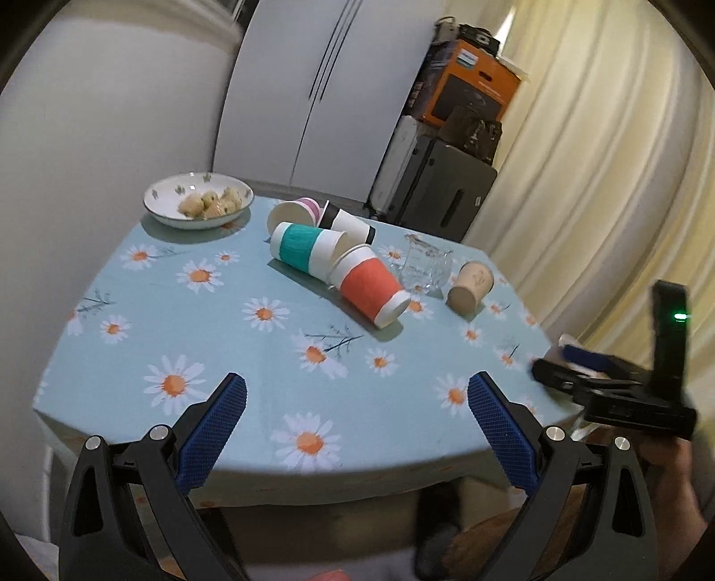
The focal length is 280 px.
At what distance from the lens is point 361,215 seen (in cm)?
166.3

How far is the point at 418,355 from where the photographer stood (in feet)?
1.109

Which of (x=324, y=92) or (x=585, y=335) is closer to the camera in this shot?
(x=585, y=335)

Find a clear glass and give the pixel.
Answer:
(425, 268)

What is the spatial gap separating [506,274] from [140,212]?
4.960ft

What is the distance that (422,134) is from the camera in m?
1.226

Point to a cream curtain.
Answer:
(595, 157)

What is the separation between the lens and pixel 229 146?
4.219 ft

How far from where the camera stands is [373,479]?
9.37 inches

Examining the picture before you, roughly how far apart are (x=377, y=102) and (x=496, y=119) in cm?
67.5

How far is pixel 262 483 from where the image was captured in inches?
7.83

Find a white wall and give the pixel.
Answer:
(112, 125)

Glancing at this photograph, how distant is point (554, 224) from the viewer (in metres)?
0.891

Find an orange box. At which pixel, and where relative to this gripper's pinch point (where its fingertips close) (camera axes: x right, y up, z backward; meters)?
(469, 85), offset (0.561, 1.119, -0.872)

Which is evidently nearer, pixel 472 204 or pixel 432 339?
pixel 432 339

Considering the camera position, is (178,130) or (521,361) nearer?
(521,361)

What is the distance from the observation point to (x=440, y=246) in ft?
2.065

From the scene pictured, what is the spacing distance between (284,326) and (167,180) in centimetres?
39.6

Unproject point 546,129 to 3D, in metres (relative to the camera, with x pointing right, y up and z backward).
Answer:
(0.856, 0.775, -0.862)

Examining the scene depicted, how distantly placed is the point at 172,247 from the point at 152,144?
678 mm

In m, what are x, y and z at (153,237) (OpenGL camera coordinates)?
(-0.310, 0.093, -0.323)
